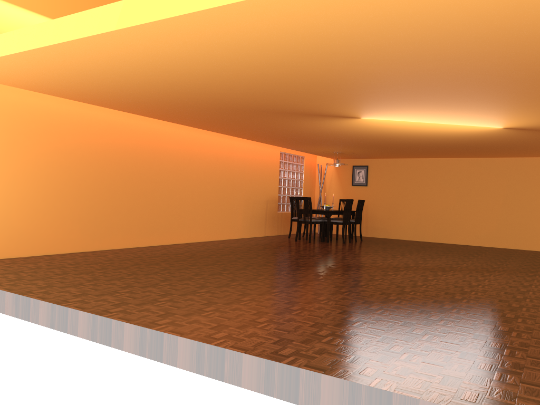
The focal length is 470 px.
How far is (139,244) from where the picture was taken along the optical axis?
6.46 m

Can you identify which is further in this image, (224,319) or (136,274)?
(136,274)

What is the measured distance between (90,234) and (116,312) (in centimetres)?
317

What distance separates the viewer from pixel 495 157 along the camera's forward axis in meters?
8.89

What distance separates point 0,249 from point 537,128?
20.2 feet

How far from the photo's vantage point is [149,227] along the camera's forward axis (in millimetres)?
6607

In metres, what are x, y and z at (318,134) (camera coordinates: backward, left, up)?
(-6.85, -0.71, 0.99)

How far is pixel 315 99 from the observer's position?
4486mm

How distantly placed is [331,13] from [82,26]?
5.26ft

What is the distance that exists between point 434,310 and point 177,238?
4562 millimetres

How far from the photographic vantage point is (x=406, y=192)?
9831 mm

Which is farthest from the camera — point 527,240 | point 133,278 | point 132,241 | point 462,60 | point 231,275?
point 527,240

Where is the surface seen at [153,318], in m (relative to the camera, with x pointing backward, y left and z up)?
(-2.82, 0.70, -0.70)

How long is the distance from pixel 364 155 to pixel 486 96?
218 inches

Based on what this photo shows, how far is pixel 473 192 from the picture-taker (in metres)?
9.13

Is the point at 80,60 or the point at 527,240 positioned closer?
the point at 80,60

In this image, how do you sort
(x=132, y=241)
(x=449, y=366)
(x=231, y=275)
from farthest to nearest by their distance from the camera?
(x=132, y=241)
(x=231, y=275)
(x=449, y=366)

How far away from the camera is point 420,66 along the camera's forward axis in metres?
3.26

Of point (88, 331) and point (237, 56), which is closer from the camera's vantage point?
point (88, 331)

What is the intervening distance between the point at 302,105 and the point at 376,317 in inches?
96.8

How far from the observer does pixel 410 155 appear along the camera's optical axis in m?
9.18

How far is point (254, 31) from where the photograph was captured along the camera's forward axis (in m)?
2.71

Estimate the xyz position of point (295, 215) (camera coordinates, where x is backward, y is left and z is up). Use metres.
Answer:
(-9.09, -0.49, -0.25)
